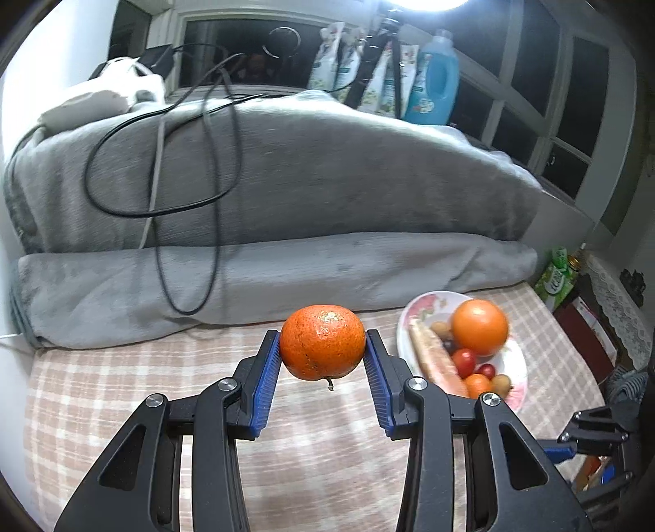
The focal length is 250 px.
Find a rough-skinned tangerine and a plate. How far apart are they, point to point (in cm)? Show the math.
Rough-skinned tangerine: pixel (322, 342), depth ≈ 9.9 cm
Plate: pixel (514, 368), depth ≈ 21.8 cm
Gap across the image ≈ 24.4 cm
Depth gap = 21.8 - 9.9 = 11.9 cm
Total distance = sqrt(gap across the image^2 + depth gap^2) = sqrt(24.4^2 + 11.9^2) = 27.1 cm
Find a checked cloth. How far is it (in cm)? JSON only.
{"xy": [123, 389], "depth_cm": 15.9}
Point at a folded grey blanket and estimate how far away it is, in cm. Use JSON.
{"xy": [287, 197], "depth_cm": 23.0}
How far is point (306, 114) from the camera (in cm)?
18.4
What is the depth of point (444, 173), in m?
0.260
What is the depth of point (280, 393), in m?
0.202
